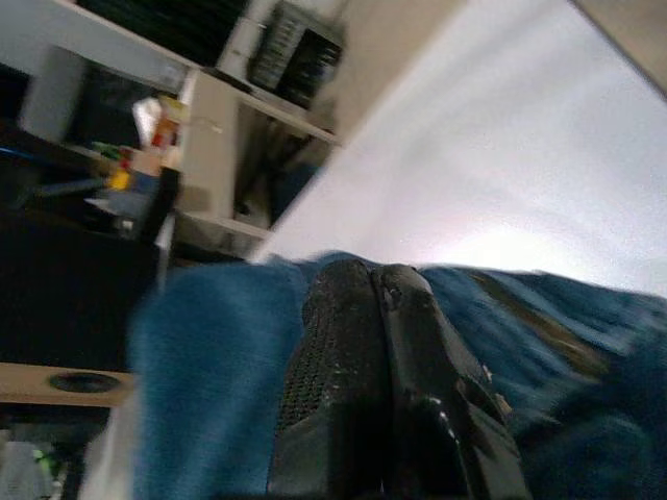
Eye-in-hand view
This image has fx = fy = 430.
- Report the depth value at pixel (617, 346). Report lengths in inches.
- about 4.1 inches
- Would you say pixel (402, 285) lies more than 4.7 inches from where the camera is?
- no
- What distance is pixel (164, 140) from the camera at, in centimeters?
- about 109.9 centimeters
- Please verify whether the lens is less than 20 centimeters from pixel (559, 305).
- yes
